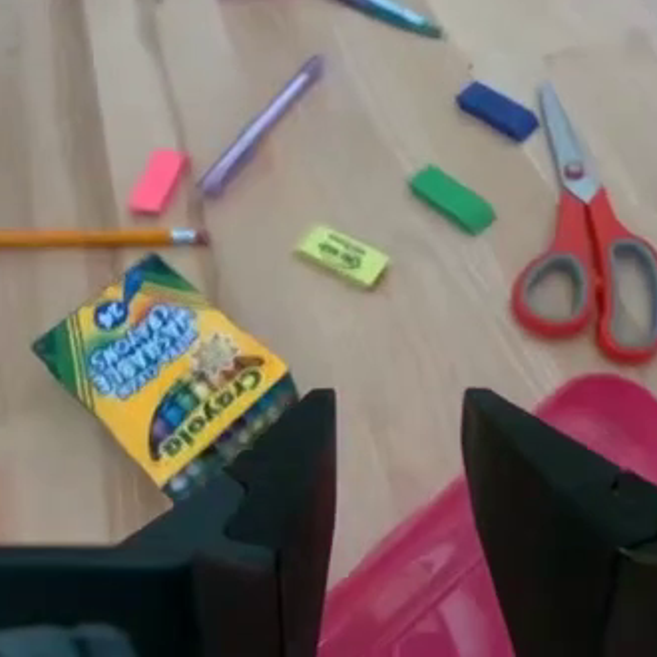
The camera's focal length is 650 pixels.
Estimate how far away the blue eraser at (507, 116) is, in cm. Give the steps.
Actual span ≈ 4.9 cm
Edges: (463, 91), (532, 131)
Span in pixels = √((532 - 463)² + (131 - 91)²) = 80 px
Depth = focal length × actual span / span in pixels = 650 × 4.9 / 80 = 39.8 cm
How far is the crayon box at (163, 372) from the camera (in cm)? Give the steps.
Actual span ≈ 6.8 cm
Edges: (107, 426), (224, 315)
Span in pixels = √((224 - 107)² + (426 - 315)²) = 161 px
Depth = focal length × actual span / span in pixels = 650 × 6.8 / 161 = 27.5 cm
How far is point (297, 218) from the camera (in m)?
0.354
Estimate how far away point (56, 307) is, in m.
0.329
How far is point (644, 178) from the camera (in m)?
0.359
